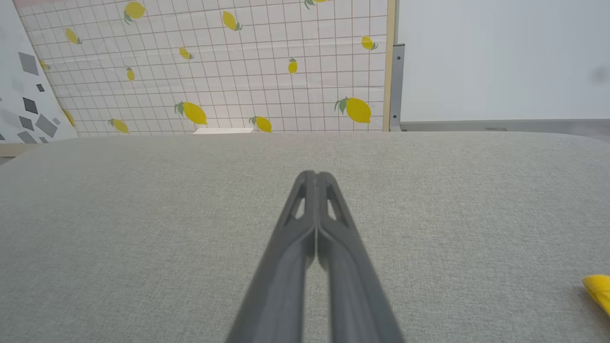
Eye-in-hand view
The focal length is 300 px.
camera-to-pixel 18,29 distance - 99 centimeters.
pixel 256,152–pixel 173,312 distance - 26 centimeters.
distance from pixel 486,56 to pixel 210,205 - 98 centimeters.
pixel 173,312 distance to camera - 25 centimeters.
distance camera to pixel 256,152 - 46 centimeters.
more distant: pixel 73,62 or pixel 210,205 - Pixel 73,62.
pixel 486,56 depth value - 93 centimeters.
pixel 73,62 ↔ pixel 244,269 distance - 118 centimeters.
